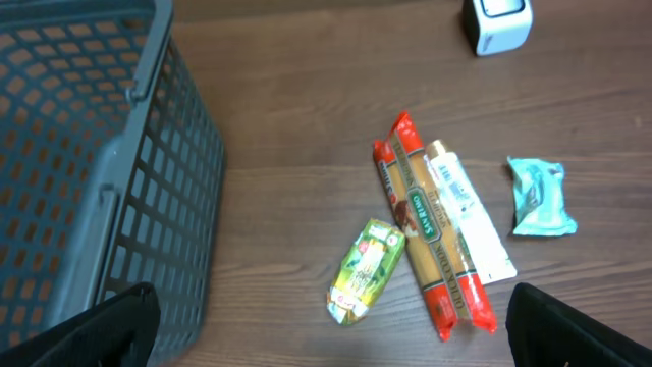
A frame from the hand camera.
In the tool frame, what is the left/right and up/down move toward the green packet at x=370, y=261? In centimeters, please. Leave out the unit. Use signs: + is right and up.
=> 5.9, -22.0
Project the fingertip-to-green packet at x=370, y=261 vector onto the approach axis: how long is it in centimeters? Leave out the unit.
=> 28.8
